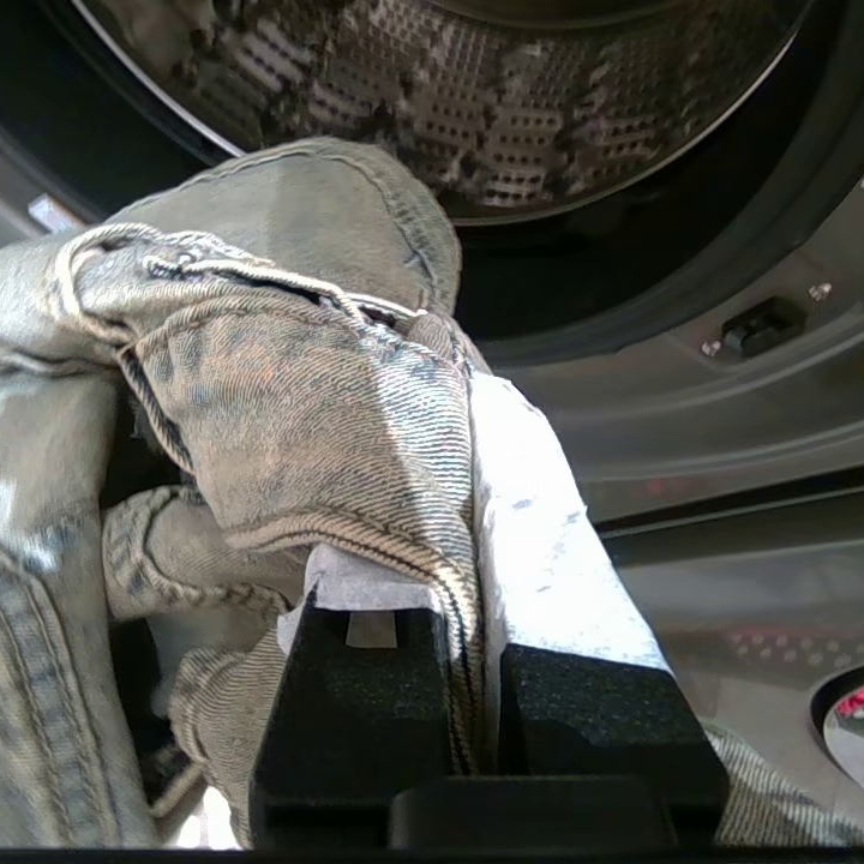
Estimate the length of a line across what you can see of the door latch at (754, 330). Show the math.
True span ~ 3.7 cm
Opposite edges: (724, 346), (799, 308)
Apparent span = sqrt((799 - 724)**2 + (346 - 308)**2) = 84 px
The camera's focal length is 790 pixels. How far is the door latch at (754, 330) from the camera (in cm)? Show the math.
Depth = focal length * true span / apparent span = 790 * 3.7 / 84 = 34.8 cm
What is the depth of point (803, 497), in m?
0.443
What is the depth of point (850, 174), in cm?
28.6
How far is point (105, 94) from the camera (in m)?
0.452
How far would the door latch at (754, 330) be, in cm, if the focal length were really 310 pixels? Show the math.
Depth = focal length * true span / apparent span = 310 * 3.7 / 84 = 13.7 cm
